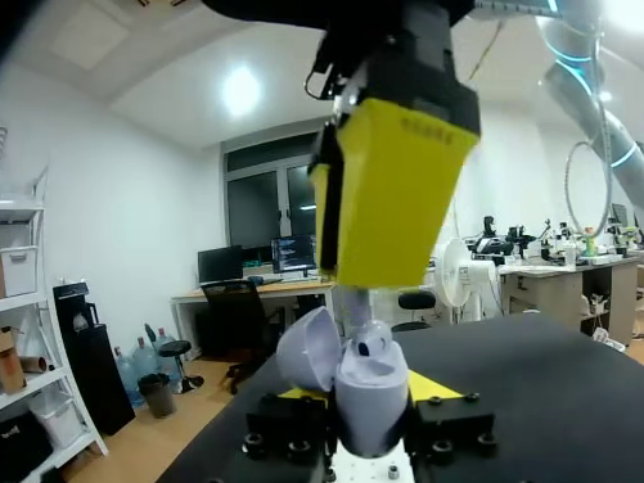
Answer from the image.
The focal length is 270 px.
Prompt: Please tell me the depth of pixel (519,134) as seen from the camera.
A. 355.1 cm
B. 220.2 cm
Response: B

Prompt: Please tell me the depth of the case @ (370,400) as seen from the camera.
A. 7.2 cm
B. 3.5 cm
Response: A

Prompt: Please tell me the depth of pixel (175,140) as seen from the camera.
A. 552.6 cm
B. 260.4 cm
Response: B

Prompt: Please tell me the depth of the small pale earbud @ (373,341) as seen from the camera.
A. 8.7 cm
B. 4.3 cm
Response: A

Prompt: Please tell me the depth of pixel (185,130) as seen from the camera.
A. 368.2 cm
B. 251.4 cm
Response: B

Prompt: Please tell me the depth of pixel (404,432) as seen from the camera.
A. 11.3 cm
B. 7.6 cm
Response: B

